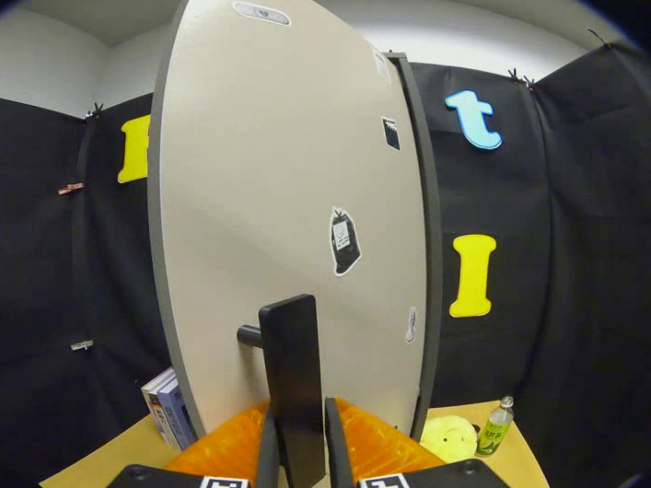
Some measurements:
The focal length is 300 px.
How far apart are the point at (455, 401) and the point at (547, 296) in real space, point to point in inches? Leave out the unit. Answer: 21.1
Need depth of the point at (70, 144) from the camera. Give it in inches. Leave out the unit. Answer: 31.4
Of the point at (220, 482) and the point at (455, 401), which has the smaller depth? Answer: point at (220, 482)
